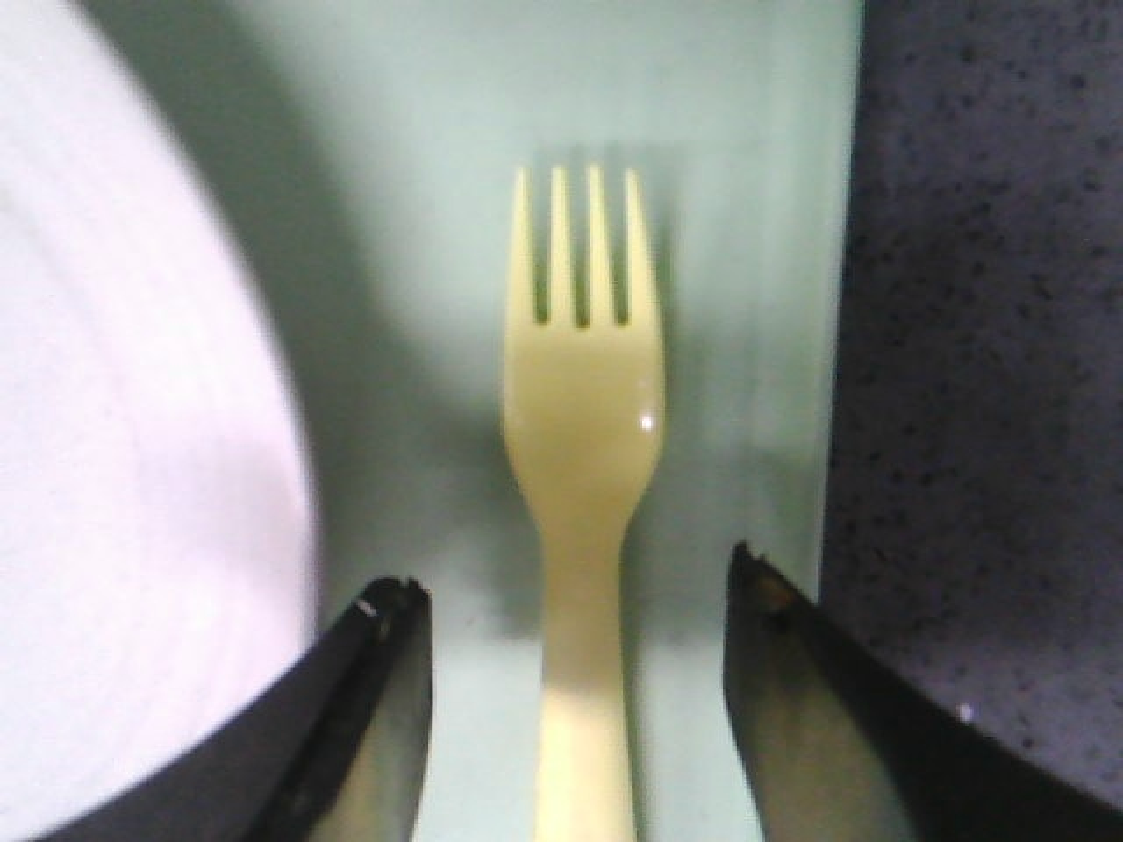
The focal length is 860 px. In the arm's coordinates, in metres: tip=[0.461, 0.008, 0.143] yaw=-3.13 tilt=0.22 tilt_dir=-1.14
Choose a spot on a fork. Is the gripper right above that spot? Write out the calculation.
Fork: pixel (581, 527)
Where the gripper would land: (590, 571)
Error right in the image ≈ -0.001 m
Error up in the image ≈ 0.008 m
Image right, in the arm's axes = (cos(yaw), sin(yaw)) = (cos(-3.13), sin(-3.13)) = (-1.000, -0.012)
Image up, in the arm's axes = (-sin(yaw), cos(yaw)) = (0.012, -1.000)
Move = error right × image right + error up × image up = -0.001 × (-1.000, -0.012) + 0.008 × (0.012, -1.000) = (0.001, -0.008) m
New position = tip + move = (0.461, 0.008) + (0.001, -0.008) = (0.462, 0.000) m
Length of the move = √(0.001² + (-0.008)²) = 0.008 m
Lined up (within 0.02 m)? 0.008 < 0.02, so yes
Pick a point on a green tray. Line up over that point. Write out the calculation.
Green tray: pixel (737, 264)
Where the gripper would land: (590, 571)
Error right in the image ≈ 0.024 m
Error up in the image ≈ 0.049 m
Image right, in the arm's axes = (cos(yaw), sin(yaw)) = (cos(-3.13), sin(-3.13)) = (-1.000, -0.012)
Image up, in the arm's axes = (-sin(yaw), cos(yaw)) = (0.012, -1.000)
Move = error right × image right + error up × image up = 0.024 × (-1.000, -0.012) + 0.049 × (0.012, -1.000) = (-0.023, -0.049) m
New position = tip + move = (0.461, 0.008) + (-0.023, -0.049) = (0.438, -0.041) m
Length of the move = √((-0.023)² + (-0.049)²) = 0.054 m
Lined up before moving (within 0.02 m)? 0.054 ≥ 0.02, so no
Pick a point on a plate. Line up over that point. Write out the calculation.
Plate: pixel (123, 456)
Where the gripper would land: (590, 571)
Error right in the image ≈ -0.078 m
Error up in the image ≈ 0.020 m
Image right, in the arm's axes = (cos(yaw), sin(yaw)) = (cos(-3.13), sin(-3.13)) = (-1.000, -0.012)
Image up, in the arm's axes = (-sin(yaw), cos(yaw)) = (0.012, -1.000)
Move = error right × image right + error up × image up = -0.078 × (-1.000, -0.012) + 0.020 × (0.012, -1.000) = (0.078, -0.019) m
New position = tip + move = (0.461, 0.008) + (0.078, -0.019) = (0.539, -0.011) m
Length of the move = √(0.078² + (-0.019)²) = 0.080 m
Lined up before moving (within 0.02 m)? 0.080 ≥ 0.02, so no
